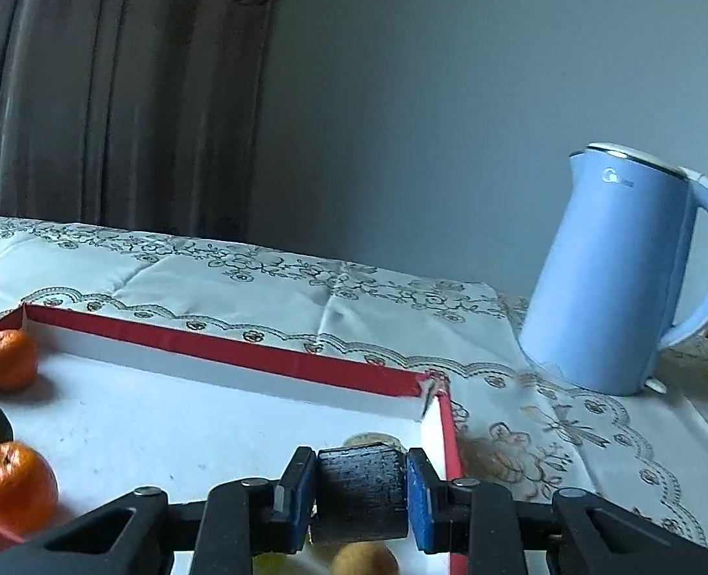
The distance between the camera and pixel (437, 386) comes out to 30.8 centimetres.
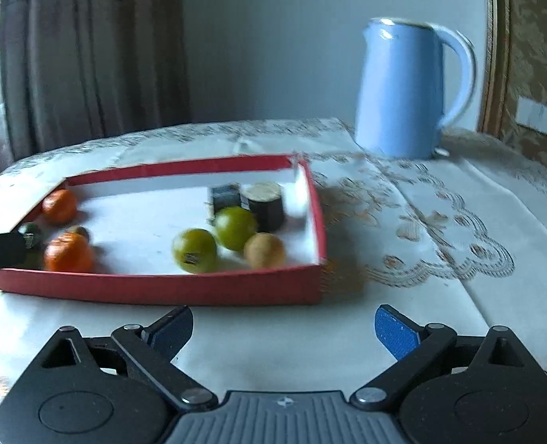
The distance between the camera and pixel (121, 176) comes out to 33.4 centimetres.
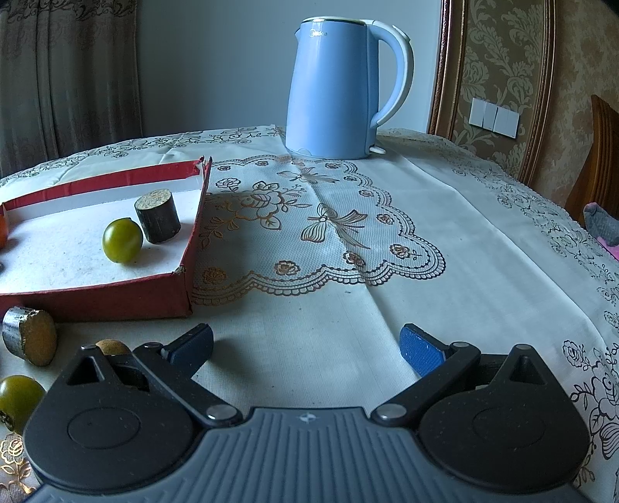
The distance between the camera and pixel (306, 260) comes out to 21.8 centimetres.
